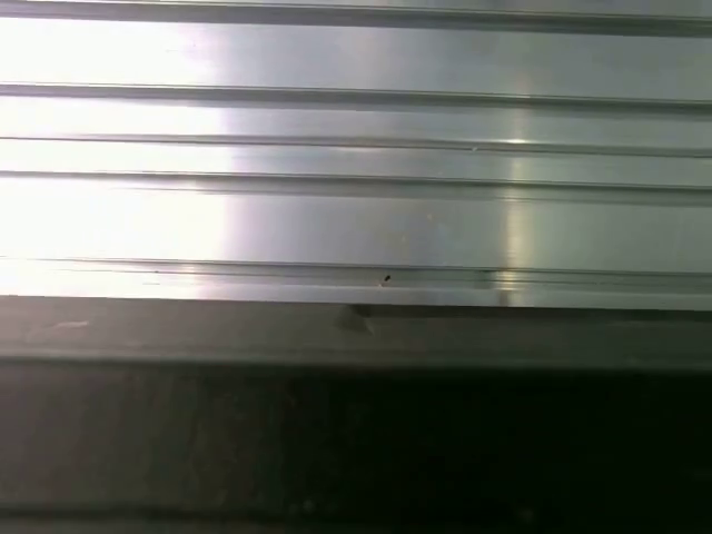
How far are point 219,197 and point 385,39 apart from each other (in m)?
0.10

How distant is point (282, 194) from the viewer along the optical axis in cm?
20.7

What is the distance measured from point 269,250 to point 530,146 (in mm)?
129

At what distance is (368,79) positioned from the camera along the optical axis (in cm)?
19.0

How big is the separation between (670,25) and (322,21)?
0.499 feet

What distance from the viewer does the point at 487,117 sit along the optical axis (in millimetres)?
192

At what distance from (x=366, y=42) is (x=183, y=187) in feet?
0.35

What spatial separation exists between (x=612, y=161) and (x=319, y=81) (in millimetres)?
138

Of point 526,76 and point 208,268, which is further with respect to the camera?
point 208,268

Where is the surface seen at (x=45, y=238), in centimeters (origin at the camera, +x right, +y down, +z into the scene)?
(-14.7, -1.6, 20.7)

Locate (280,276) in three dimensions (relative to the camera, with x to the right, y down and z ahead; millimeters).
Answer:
(-36, 2, 215)

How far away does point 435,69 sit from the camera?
0.623 ft

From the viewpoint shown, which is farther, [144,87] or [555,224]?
[555,224]

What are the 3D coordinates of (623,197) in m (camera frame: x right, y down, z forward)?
(0.130, -0.036, 0.211)

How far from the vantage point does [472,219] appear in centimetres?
21.3

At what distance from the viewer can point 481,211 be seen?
8.36 inches

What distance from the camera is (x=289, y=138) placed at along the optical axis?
0.19m

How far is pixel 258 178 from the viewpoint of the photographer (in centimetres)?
20.4

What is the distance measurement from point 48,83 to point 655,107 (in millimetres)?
266

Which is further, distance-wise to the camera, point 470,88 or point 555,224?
point 555,224

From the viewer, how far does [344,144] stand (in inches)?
7.68
